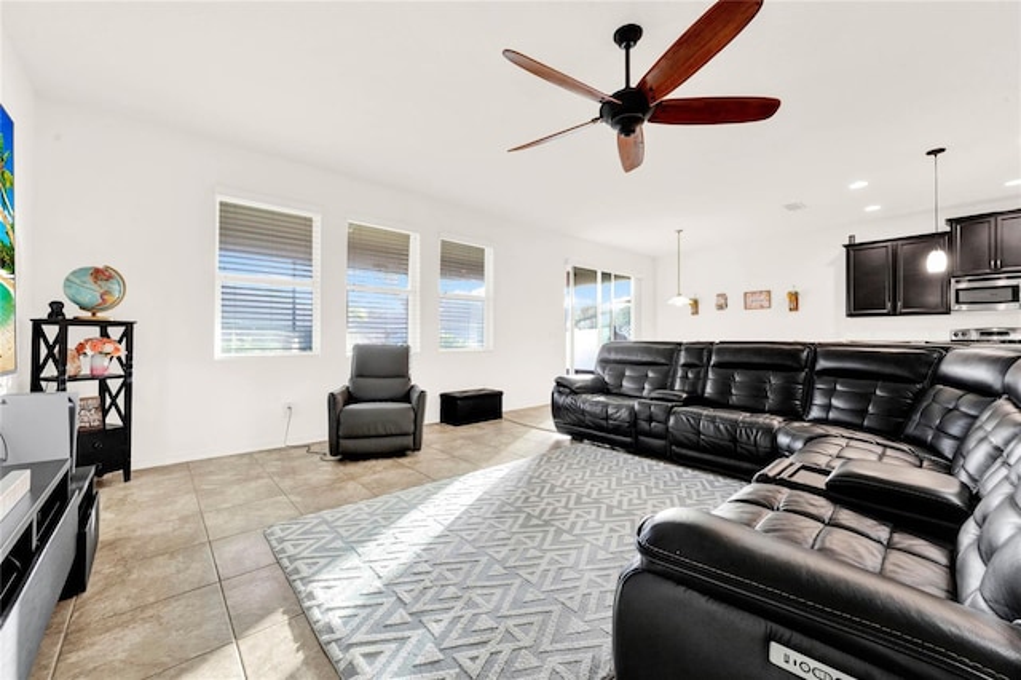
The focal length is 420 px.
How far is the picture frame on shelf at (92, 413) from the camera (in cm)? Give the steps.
Edge pixels: (90, 396), (90, 430)
Actual size ≈ 24.0 cm
Apparent size = 430 − 396 = 34 px
Distance = focal length × actual size / apparent size = 420 × 24.0 / 34 = 296.5 cm
